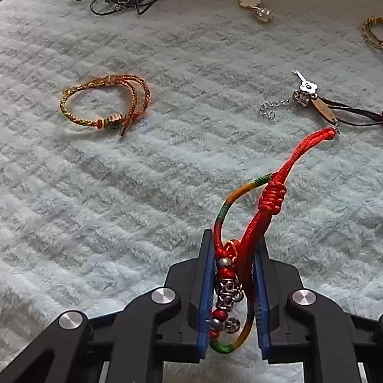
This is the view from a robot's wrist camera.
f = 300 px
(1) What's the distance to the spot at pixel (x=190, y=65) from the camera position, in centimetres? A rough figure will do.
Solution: About 20 centimetres.
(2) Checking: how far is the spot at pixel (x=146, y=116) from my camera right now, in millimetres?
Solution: About 184 millimetres.
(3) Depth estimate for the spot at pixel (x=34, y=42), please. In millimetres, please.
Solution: About 223 millimetres.
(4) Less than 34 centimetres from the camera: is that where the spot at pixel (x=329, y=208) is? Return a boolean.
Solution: True
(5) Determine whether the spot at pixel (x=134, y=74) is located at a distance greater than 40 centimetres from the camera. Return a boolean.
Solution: False
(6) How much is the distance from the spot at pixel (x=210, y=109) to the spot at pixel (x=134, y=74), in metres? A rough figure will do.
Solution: About 0.06 metres.
